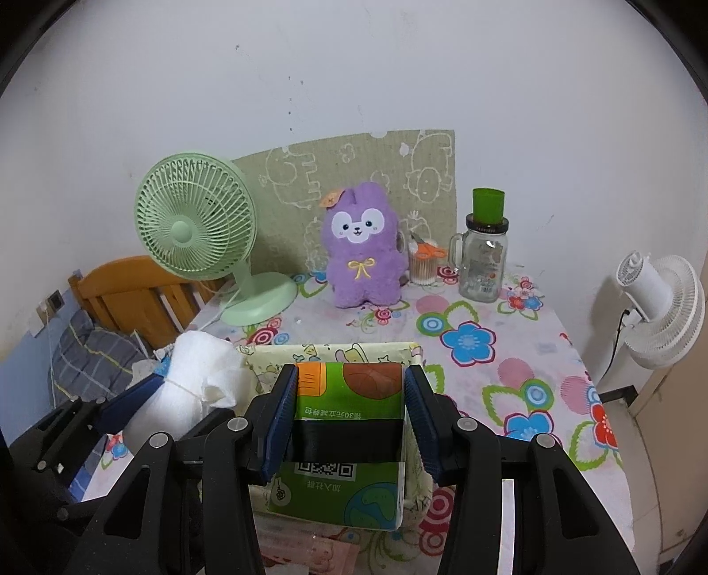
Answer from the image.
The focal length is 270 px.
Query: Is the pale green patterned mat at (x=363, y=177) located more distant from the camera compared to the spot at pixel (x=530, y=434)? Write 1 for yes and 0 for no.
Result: 1
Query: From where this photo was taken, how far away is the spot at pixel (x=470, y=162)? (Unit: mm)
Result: 427 mm
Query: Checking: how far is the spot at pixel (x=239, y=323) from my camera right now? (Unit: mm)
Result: 478 mm
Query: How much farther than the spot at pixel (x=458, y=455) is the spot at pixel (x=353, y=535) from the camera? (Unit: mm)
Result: 116 mm
